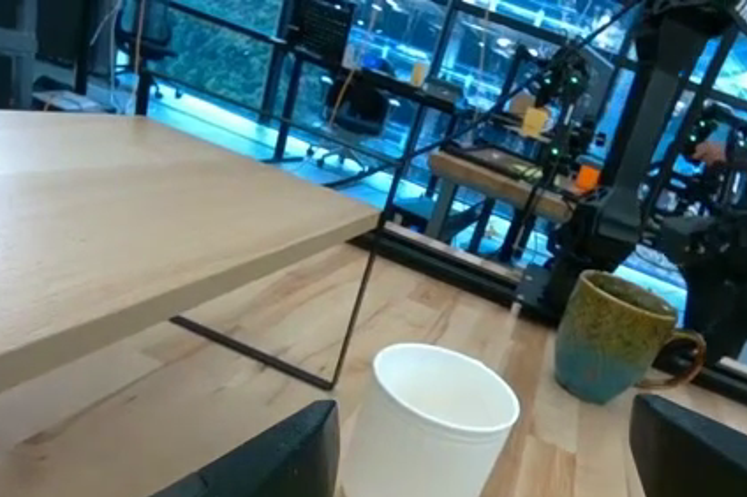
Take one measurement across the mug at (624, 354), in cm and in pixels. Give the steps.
True size ≈ 12.9 cm
Opposite edges: (601, 402), (654, 295)
Size in pixels = √((654 - 601)² + (402 - 295)²) = 119 px
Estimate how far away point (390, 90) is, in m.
3.348
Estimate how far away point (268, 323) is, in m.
0.517
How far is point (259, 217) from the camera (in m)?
0.294
